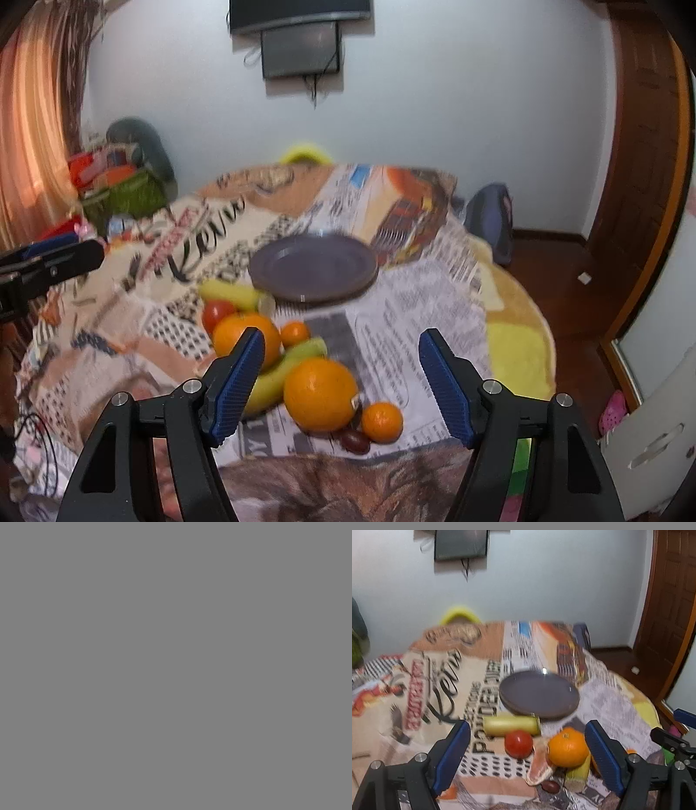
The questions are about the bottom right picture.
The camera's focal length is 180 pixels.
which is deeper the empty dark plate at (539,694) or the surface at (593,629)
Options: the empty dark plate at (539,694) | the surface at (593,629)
the surface at (593,629)

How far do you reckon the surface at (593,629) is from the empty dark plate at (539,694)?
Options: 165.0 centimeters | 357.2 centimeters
165.0 centimeters

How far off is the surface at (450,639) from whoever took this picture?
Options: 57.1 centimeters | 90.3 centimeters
57.1 centimeters

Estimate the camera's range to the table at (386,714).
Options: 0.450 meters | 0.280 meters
0.280 meters

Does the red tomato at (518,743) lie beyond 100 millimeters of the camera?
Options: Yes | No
Yes

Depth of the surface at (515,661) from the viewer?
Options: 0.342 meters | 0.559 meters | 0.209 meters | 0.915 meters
0.559 meters

